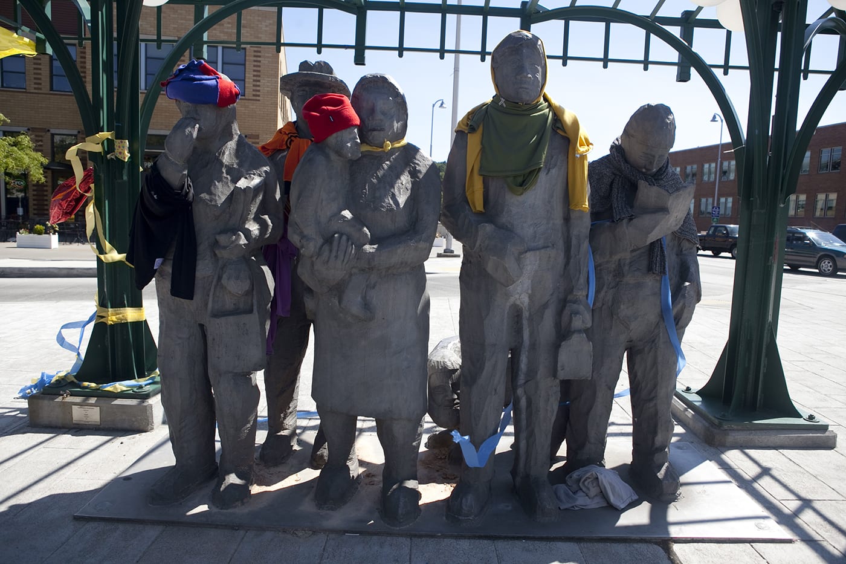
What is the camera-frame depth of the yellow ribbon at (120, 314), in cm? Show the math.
Edges: (95, 315), (145, 316)
True size parallel to the image plane: about 35.4 cm
Size in pixels = sqrt((145 - 95)^2 + (316 - 315)^2) = 50 px
Focal length: about 620 px
Distance from the camera = focal length * true size / size in pixels = 620 * 35.4 / 50 = 439.0 cm
